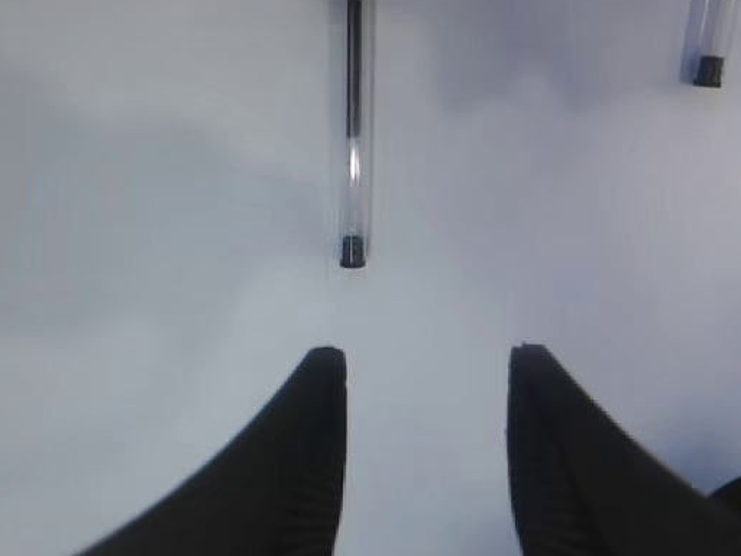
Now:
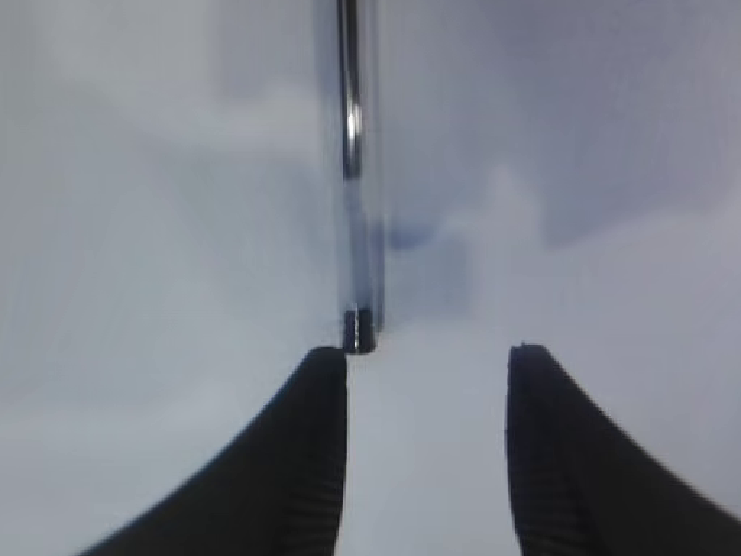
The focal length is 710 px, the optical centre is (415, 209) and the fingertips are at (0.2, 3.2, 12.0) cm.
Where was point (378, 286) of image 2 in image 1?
[368, 219]
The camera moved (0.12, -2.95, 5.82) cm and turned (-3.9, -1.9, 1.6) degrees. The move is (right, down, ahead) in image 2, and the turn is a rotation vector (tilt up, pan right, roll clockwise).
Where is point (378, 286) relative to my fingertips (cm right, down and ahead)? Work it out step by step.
Same point in image 1: (368, 219)
Lens distortion: small
Corrected for the turn = (368, 219) rotated by (3.9, 1.9, -1.6) degrees = (391, 172)
Shift in y = 172 − 286 = -114 px
Pixels from centre = 172 − 209 = -37 px
Depth = (focal length × move down − pixels from centre × move ahead) ÷ shift = (710 × (-2.95) − (-37) × 5.82) ÷ (-114) = (-2094.5 − (-215.34)) ÷ (-114) = -1879.16 ÷ (-114) = 16.5 cm
Right of the camera = (x − centre x) × depth ÷ focal length = (378 − 415) × 16.5 ÷ 710 = -0.9 cm
Down from the camera = (y − centre y) × depth ÷ focal length = (286 − 209) × 16.5 ÷ 710 = 1.8 cm
From the fingertips = (right, down, depth) − fingertips = (-0.9, 1.8, 16.5) − (0.2, 3.2, 12.0) = (-1.1, -1.4, 4.5) cm
Between the fingers? no
